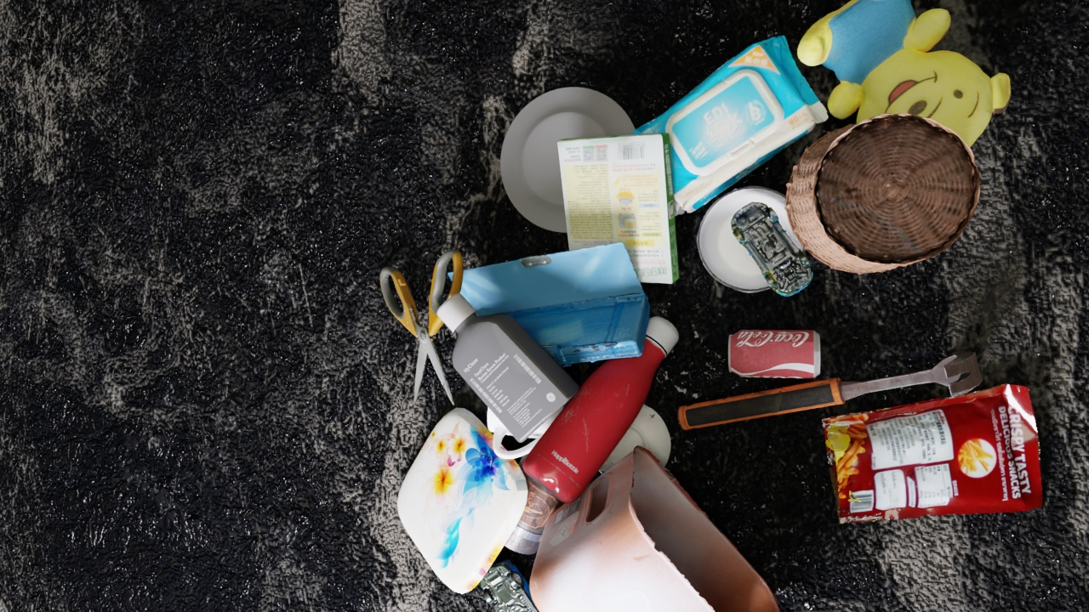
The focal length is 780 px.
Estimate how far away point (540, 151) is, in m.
0.953
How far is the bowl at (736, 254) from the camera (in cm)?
87.1
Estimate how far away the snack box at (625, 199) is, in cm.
89.8
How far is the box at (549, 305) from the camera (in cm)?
90.4
